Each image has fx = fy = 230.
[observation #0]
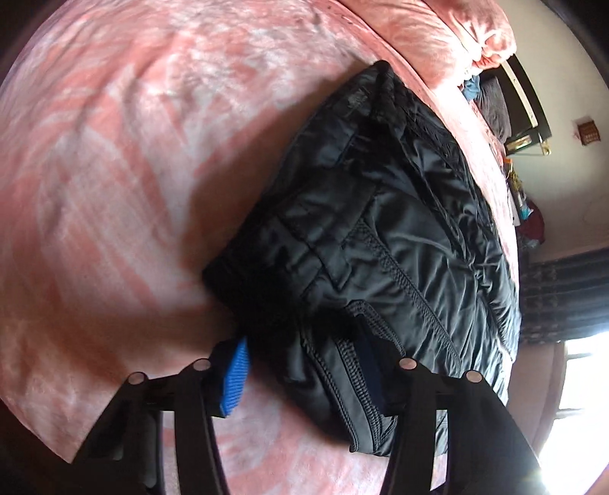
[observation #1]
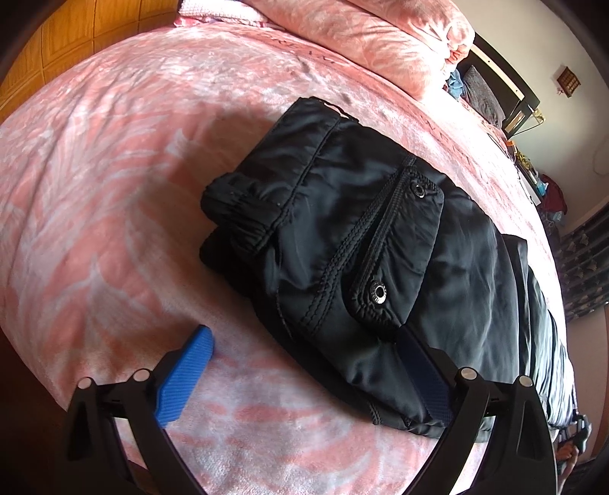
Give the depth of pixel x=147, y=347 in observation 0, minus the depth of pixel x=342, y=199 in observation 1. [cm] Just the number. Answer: -5.1
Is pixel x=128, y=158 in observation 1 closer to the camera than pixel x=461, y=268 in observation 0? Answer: yes
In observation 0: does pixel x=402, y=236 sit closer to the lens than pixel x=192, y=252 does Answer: no
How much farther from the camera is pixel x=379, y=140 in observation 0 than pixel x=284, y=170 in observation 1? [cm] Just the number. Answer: 5.1
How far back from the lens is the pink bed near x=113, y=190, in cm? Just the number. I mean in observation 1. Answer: 11.9
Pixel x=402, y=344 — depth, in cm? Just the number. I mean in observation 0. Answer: 13.9
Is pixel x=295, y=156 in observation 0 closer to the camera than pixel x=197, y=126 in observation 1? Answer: yes
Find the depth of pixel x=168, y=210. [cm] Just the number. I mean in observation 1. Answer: 13.0
